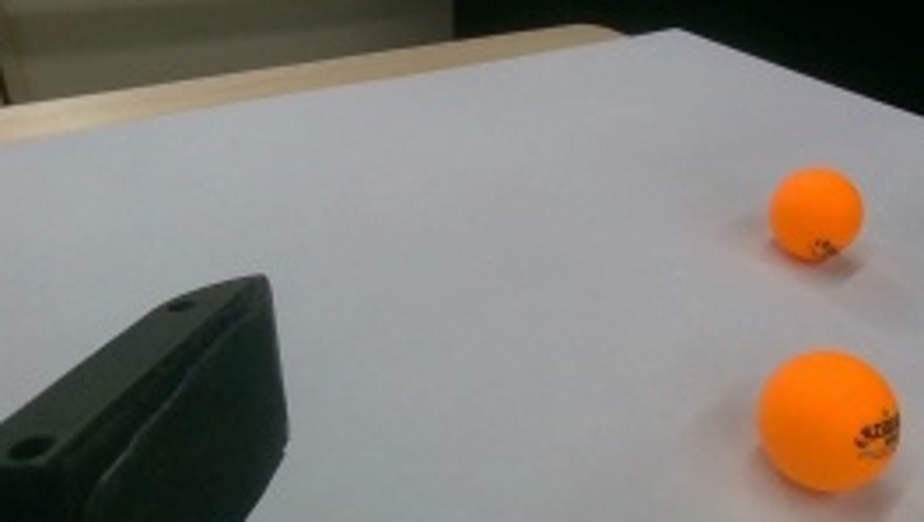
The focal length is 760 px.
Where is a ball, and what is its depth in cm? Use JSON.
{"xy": [831, 408], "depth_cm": 20.3}
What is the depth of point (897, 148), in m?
0.467
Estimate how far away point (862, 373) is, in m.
0.210
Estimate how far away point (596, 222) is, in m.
0.343
